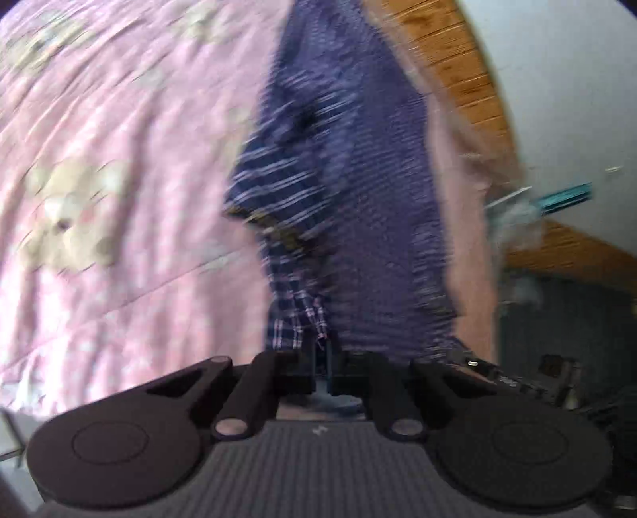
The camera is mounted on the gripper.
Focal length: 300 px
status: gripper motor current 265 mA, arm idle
I want to know how far the point at 450,60 is from the camera.
Answer:
About 62.6 cm
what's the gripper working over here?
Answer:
a bed-like surface with printed fabric
Camera-to-surface at 417,499 range?
Answer:
About 3.9 cm
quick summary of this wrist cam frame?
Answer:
A black gripper is over a crumpled navy cloth lying on pink fabric printed with bears, with a wood-look surface and pale floor off to the right.
what is distance of the surface at 481,66 to the camera
Answer:
About 62.0 cm
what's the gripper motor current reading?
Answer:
265 mA
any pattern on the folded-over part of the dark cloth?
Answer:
Yes, it has light stripes and checks on navy blue.
